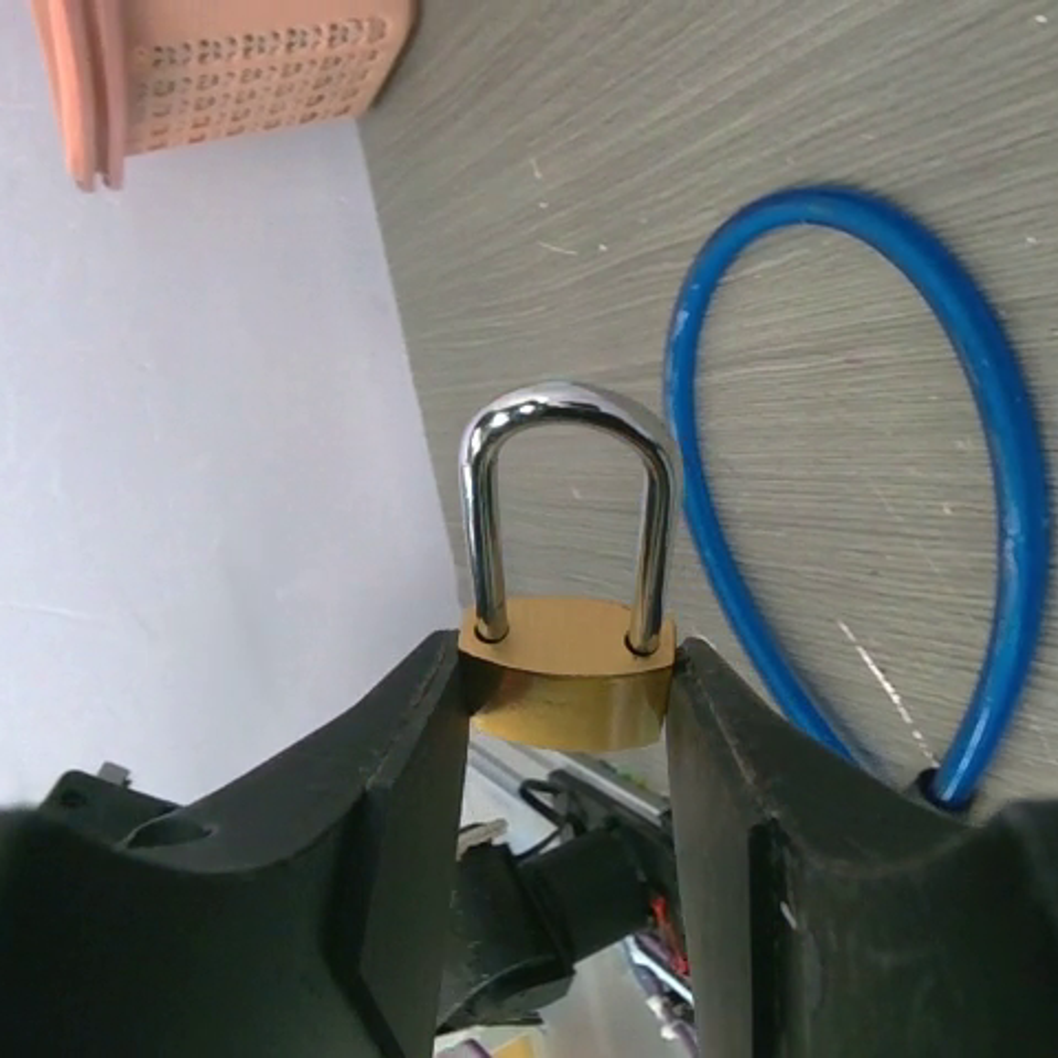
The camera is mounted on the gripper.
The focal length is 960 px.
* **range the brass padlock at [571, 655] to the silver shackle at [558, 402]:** 43 millimeters
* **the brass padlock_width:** 27 millimeters
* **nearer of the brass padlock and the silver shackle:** the silver shackle
